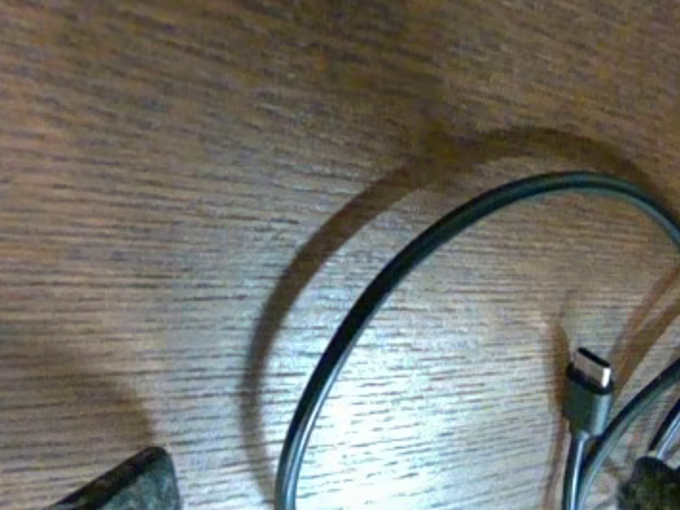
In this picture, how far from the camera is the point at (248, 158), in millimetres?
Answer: 85 millimetres.
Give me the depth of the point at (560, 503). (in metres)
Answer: 0.162 metres.
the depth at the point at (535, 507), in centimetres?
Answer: 15.7 centimetres.
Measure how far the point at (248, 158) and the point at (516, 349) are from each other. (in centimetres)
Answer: 7.0 centimetres.
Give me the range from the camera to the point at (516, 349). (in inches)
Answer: 4.9 inches.
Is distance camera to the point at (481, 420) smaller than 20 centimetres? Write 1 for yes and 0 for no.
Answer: 1
